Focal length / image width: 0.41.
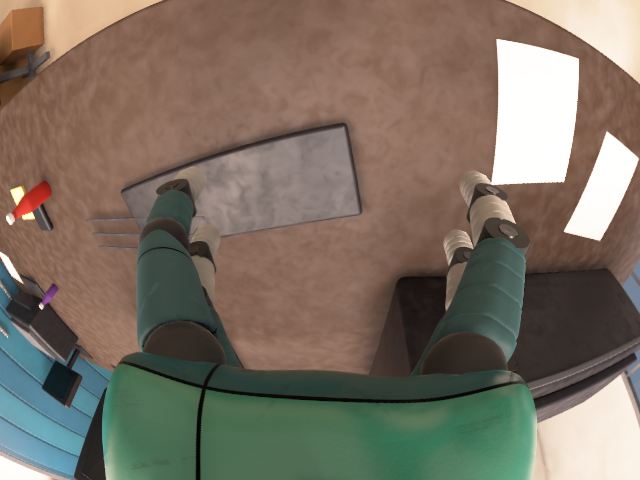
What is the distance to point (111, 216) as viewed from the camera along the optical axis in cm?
52.0

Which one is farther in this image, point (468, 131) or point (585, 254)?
point (585, 254)

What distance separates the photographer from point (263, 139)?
0.41m

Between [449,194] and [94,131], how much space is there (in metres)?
0.74

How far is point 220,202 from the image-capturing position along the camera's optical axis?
18.30 inches

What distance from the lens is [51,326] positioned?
0.95m

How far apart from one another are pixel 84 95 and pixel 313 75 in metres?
0.49

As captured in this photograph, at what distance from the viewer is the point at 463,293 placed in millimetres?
56

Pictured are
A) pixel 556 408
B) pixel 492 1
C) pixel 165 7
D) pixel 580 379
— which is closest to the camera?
pixel 492 1

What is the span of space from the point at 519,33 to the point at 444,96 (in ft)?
0.65

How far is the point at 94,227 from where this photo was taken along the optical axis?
546mm

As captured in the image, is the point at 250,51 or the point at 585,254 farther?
the point at 585,254

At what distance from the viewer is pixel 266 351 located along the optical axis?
0.83 meters

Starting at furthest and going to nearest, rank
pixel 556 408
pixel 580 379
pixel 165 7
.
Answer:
pixel 556 408 → pixel 580 379 → pixel 165 7

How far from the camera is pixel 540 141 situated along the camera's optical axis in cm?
35.1

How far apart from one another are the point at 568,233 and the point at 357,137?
607 mm

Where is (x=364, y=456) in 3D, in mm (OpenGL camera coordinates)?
(5, -25, -23)

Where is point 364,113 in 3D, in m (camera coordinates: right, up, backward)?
(0.069, 0.197, -0.373)

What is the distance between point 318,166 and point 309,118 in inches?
3.14

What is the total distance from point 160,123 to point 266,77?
217 millimetres

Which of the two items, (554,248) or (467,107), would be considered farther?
(554,248)

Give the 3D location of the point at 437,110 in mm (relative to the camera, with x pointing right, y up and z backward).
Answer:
(188, 207, -357)

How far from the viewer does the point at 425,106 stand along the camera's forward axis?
0.36m
